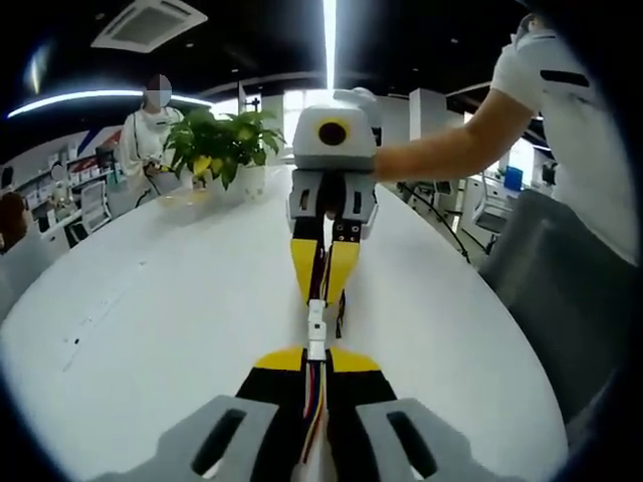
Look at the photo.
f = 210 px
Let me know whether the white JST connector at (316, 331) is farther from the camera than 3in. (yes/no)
yes
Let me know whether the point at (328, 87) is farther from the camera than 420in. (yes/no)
no
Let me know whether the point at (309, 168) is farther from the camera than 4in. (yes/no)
yes
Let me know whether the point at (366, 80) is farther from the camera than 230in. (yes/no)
no
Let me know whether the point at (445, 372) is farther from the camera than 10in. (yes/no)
no
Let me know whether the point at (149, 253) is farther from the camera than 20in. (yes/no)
no
